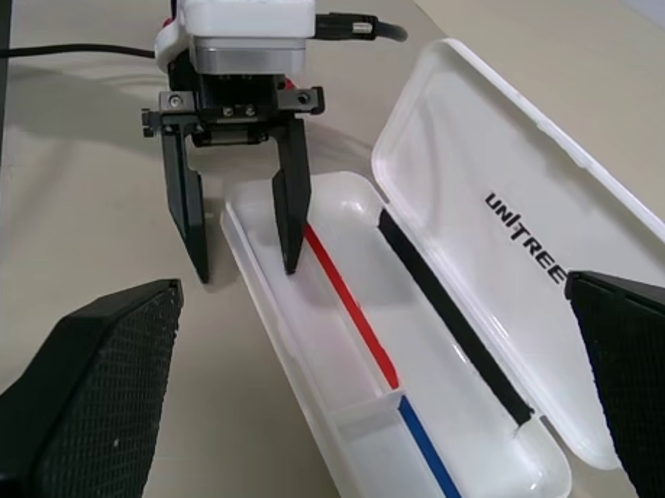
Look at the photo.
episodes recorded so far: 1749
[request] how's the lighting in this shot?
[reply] fairly soft and even, with faint shadows
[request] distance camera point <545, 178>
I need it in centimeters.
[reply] 25cm
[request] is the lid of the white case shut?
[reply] no, the lid is open.
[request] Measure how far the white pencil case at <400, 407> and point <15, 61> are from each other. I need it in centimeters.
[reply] 35cm
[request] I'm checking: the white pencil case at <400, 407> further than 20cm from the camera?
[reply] Yes
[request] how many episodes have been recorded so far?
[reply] 1749 episodes
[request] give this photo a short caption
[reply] robot gripper reaching into an open white case
